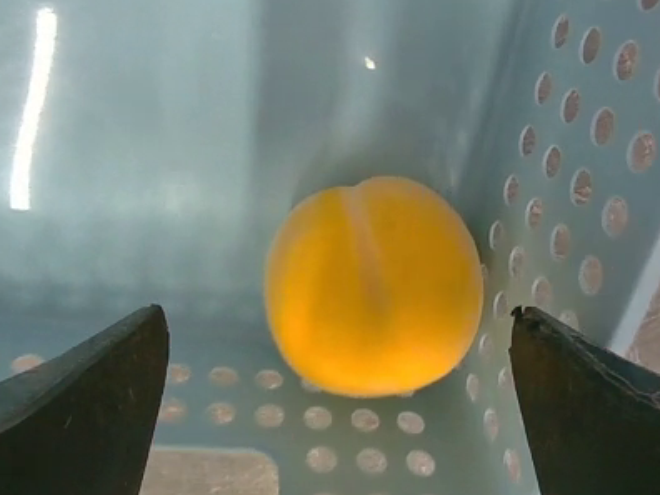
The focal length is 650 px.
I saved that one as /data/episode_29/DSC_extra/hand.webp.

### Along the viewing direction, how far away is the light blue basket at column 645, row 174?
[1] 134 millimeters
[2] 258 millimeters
1

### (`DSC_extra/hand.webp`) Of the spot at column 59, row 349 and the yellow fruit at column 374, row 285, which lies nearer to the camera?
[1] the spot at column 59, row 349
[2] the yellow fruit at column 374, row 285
2

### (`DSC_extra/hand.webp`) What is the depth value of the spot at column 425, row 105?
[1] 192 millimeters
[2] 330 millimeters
1

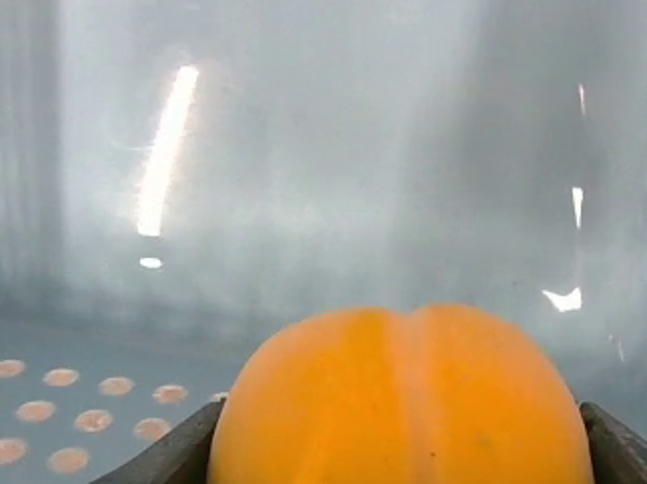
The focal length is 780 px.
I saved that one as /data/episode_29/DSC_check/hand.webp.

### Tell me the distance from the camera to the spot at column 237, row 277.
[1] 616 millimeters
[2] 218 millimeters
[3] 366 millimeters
2

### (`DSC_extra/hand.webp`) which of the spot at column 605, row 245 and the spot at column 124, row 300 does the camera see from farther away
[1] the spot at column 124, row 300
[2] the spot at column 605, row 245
1

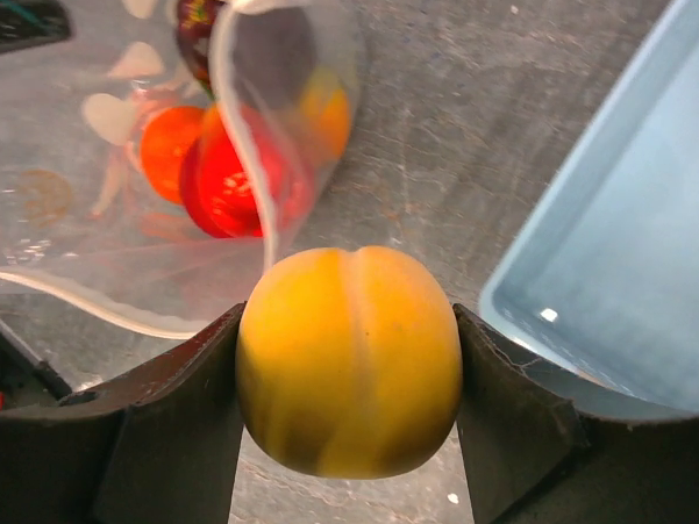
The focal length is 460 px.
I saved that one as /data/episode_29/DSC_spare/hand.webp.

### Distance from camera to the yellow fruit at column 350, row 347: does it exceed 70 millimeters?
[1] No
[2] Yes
2

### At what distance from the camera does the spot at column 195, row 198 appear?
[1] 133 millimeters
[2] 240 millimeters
2

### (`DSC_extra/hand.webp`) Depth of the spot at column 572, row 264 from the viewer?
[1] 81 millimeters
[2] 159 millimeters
2

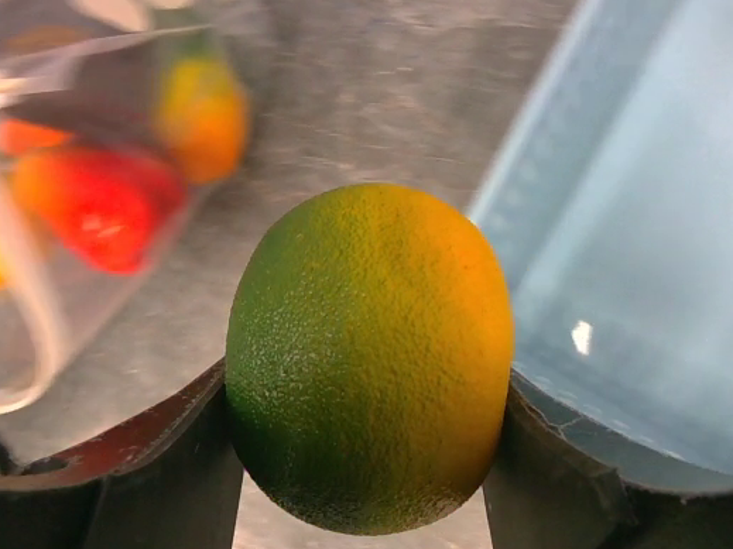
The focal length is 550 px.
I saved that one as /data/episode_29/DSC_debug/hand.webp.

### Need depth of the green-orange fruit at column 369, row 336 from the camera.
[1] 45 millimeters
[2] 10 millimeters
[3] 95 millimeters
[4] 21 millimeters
3

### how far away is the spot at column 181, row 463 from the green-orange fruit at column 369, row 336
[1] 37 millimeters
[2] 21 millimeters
1

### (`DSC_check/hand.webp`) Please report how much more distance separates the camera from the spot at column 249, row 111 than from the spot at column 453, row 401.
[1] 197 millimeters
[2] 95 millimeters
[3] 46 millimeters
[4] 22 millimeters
2

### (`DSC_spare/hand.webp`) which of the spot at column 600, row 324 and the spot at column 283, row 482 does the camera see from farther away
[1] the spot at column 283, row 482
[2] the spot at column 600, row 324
1

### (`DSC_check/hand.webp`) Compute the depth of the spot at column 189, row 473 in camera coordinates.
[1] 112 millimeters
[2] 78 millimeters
1

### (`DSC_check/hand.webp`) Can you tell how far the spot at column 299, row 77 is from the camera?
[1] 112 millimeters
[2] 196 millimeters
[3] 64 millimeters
2

